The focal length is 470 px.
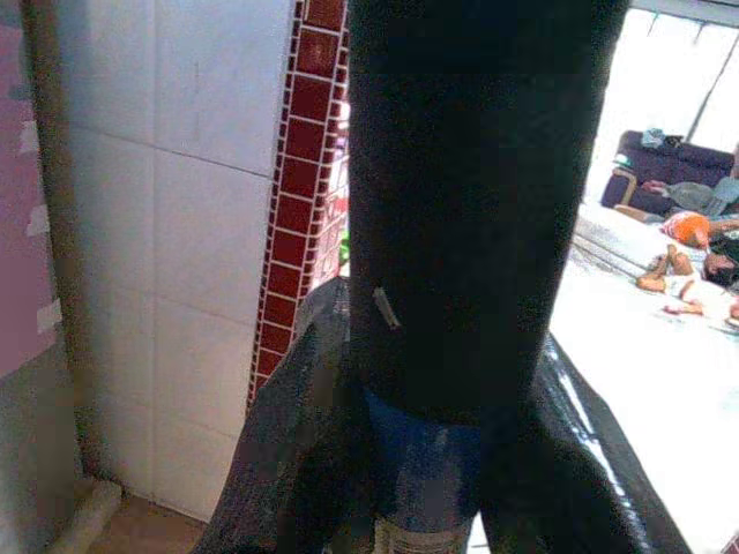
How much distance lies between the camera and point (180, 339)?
2.311 feet

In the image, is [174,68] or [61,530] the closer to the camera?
[174,68]

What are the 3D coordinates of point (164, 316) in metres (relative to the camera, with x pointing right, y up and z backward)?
(-0.303, -0.067, -0.696)

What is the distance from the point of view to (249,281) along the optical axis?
24.64 inches

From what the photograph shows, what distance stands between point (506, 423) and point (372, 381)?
0.061 feet

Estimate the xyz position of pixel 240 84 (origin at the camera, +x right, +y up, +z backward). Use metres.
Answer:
(-0.144, 0.208, -0.525)

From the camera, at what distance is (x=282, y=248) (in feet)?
1.95

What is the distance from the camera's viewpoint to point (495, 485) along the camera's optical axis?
67 millimetres

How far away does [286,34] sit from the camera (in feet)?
1.61

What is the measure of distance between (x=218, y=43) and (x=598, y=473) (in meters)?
0.57

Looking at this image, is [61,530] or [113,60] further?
[61,530]

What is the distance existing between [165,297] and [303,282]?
0.22m

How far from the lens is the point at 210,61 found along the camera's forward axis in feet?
1.72

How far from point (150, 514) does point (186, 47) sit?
81.8cm

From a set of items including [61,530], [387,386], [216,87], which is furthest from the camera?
[61,530]

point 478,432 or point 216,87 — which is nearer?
point 478,432

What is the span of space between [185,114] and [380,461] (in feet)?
1.90

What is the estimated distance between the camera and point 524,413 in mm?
62

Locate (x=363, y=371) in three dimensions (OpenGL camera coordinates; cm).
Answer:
(-0.1, -1.3, -6.3)

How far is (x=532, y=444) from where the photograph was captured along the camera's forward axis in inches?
2.39

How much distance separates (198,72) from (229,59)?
4.4 cm

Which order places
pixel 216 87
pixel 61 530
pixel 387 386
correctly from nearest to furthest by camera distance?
pixel 387 386
pixel 216 87
pixel 61 530

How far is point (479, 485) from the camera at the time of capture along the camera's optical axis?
69 millimetres
